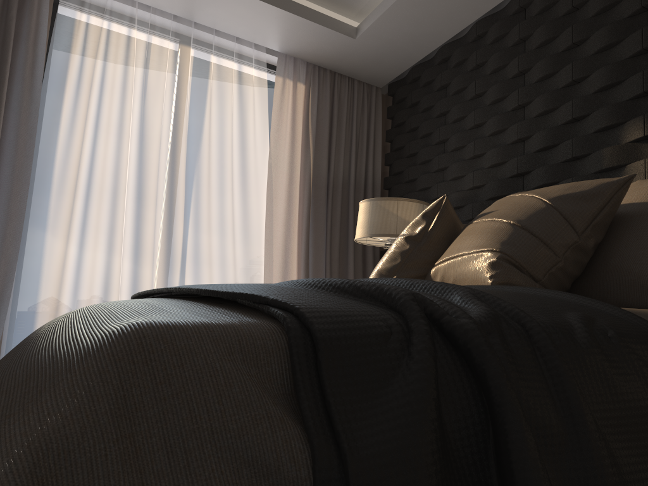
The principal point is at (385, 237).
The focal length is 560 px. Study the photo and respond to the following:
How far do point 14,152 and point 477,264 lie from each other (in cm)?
277

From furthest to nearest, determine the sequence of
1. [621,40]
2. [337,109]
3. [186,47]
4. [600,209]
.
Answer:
[337,109], [186,47], [621,40], [600,209]

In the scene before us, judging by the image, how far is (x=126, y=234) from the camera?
3.49 metres

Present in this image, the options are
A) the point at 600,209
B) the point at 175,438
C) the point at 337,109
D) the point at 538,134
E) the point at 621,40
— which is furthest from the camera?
the point at 337,109

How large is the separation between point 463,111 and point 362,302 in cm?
317

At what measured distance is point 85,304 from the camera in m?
3.26

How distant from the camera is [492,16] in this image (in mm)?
3493

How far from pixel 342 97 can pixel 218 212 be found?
4.71 ft

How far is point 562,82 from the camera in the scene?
113 inches

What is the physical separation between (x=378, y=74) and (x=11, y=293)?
2939 mm

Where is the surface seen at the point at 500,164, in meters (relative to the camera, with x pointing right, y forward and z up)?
(0.68, 3.29, 0.43)

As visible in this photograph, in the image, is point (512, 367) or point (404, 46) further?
point (404, 46)

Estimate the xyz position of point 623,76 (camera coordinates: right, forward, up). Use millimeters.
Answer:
(1089, 2541, 736)

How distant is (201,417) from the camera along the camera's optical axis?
45cm

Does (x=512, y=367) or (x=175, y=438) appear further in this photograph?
(x=512, y=367)

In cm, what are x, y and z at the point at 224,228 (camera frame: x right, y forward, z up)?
(-110, 382, 6)

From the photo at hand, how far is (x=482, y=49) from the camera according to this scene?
139 inches

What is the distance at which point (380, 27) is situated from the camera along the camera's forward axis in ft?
12.3

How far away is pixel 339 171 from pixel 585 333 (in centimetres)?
380

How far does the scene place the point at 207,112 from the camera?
380 cm

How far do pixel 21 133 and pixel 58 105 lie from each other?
0.29m

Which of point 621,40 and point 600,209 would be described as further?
point 621,40

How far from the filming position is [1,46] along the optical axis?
3.08 meters
